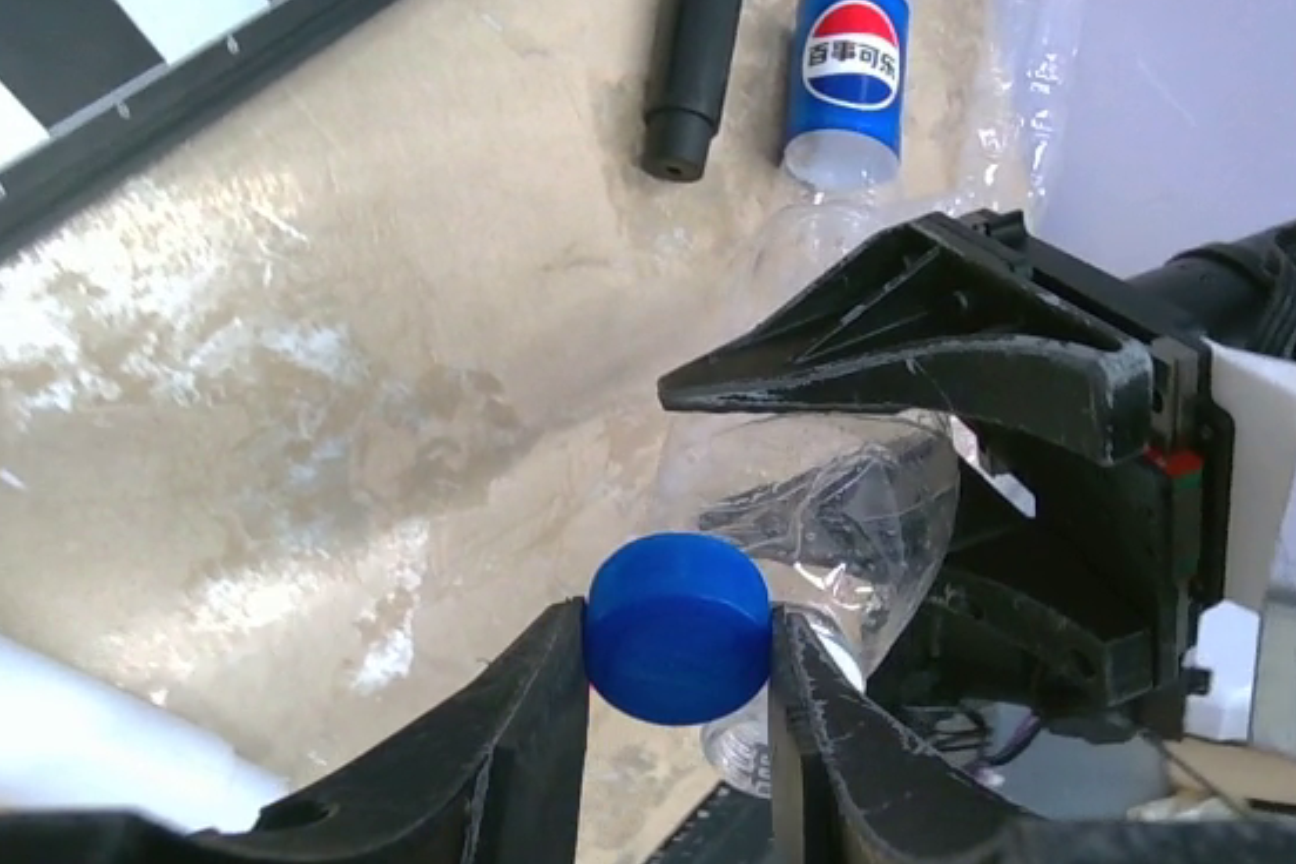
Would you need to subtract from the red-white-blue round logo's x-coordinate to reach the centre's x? yes
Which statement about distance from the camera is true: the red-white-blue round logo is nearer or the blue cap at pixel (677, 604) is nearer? the blue cap is nearer
